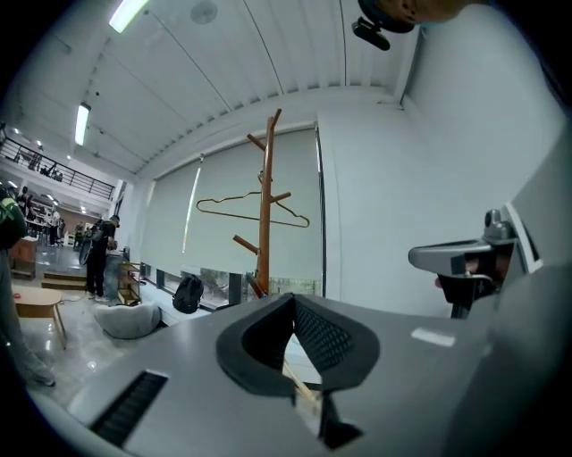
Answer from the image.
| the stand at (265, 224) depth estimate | 41.7 cm |
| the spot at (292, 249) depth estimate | 116.4 cm |
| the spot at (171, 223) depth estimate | 174.1 cm |
